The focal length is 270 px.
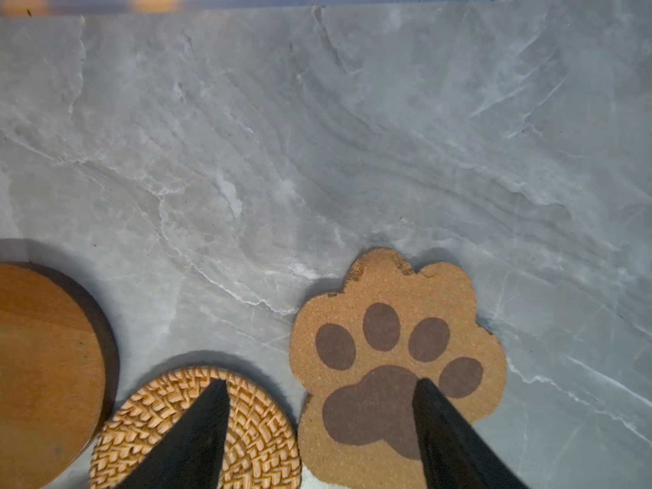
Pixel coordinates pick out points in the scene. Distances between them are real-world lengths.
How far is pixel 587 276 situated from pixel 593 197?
4.4 centimetres

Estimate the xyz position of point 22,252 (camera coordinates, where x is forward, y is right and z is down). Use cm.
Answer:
(14.6, -16.3, 0.4)

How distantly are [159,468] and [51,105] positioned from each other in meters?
0.18

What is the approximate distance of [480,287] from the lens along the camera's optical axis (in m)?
0.16

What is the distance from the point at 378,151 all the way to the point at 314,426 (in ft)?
0.48

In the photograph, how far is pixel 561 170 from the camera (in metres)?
0.16

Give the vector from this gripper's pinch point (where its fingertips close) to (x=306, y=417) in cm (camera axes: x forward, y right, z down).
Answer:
(5.2, -0.9, 3.8)

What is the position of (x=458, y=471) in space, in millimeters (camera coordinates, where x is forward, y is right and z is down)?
(67, 32, 51)

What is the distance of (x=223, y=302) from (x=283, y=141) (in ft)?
0.29

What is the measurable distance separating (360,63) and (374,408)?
0.18 m

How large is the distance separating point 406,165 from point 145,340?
170 mm

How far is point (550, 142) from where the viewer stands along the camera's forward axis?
0.524ft

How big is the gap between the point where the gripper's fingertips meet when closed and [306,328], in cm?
5.3

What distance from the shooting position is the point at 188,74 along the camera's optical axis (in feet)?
0.49

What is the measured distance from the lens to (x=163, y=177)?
14.9 centimetres

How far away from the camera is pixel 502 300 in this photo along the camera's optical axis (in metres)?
0.16

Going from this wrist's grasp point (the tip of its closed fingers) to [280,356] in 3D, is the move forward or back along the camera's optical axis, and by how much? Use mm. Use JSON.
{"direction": "forward", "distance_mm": 57}

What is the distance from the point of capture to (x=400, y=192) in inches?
6.13

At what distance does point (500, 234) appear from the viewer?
0.518 ft

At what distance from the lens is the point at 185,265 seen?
15.0cm

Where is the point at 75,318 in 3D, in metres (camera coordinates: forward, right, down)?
(0.137, -0.125, 0.034)

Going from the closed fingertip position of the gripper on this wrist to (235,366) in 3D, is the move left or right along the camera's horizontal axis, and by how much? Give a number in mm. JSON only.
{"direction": "left", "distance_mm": 48}
